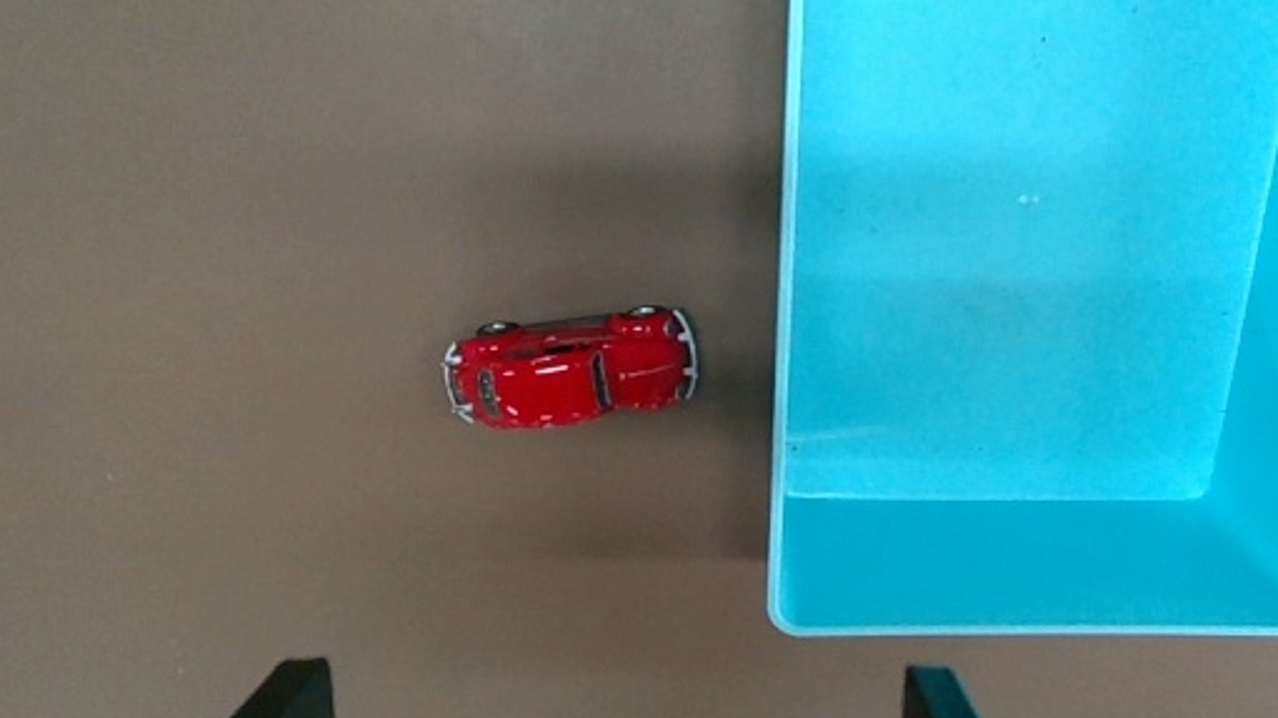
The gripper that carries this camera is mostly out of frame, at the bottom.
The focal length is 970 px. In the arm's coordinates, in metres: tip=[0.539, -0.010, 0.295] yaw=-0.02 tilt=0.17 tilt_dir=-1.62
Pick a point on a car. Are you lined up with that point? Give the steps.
Car: pixel (571, 371)
Going straight down, the gripper lands at: (664, 285)
Offset right in the picture ≈ -0.041 m
Offset up in the picture ≈ -0.030 m
Picture right, in the arm's axes = (cos(yaw), sin(yaw)) = (cos(-0.02), sin(-0.02)) = (1.000, -0.020)
Picture up, in the arm's axes = (-sin(yaw), cos(yaw)) = (0.020, 1.000)
Move = offset right × picture right + offset up × picture up = -0.041 × (1.000, -0.020) + (-0.030) × (0.020, 1.000) = (-0.042, -0.029) m
Target = tip + move = (0.539, -0.010) + (-0.042, -0.029) = (0.497, -0.039) m
Length of the move = √((-0.042)² + (-0.029)²) = 0.051 m
Lined up (within 0.02 m)? 0.051 ≥ 0.02, so no
